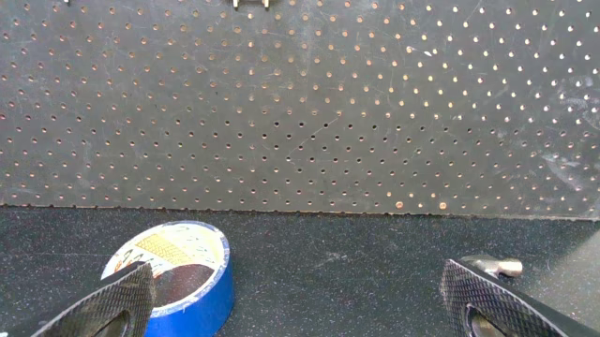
Which direction should the gripper move sideways to give the tape roll located at [182, 247] a wide berth?

Right.

In the photo, does the pegboard located at [373, 107] lie right or left of the tape roll located at [182, 247]?

Right.

Considering only the vertical axis of the image, is the tape roll located at [182, 247] down or up from the pegboard located at [373, 107]?

Down.

